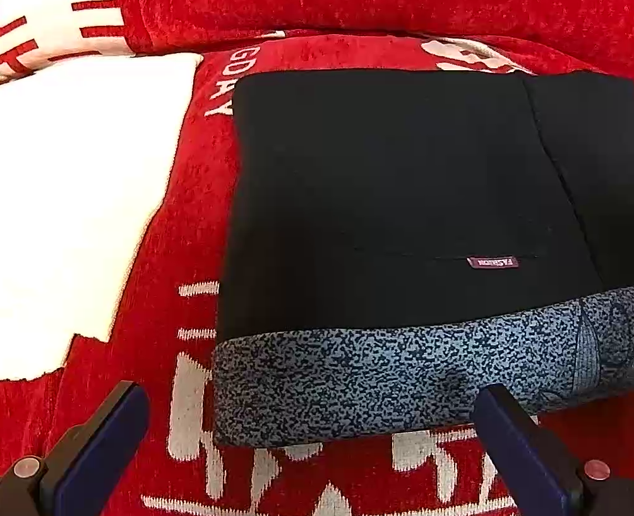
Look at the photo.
Q: What distance is the surface at column 224, row 277 from the camera at?
A: 0.159 m
Q: Checking: how far is the surface at column 537, row 98 from my camera right now?
A: 0.186 m
Q: What's the camera's distance to the surface at column 251, row 314?
A: 0.141 m
